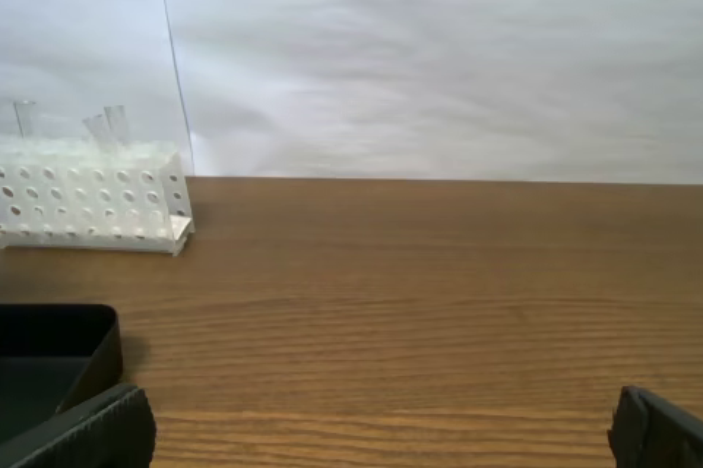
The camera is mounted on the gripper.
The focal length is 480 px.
Input: Find: distance between gripper tips and the black tray at [13, 360].
Output: 13.9 inches away.
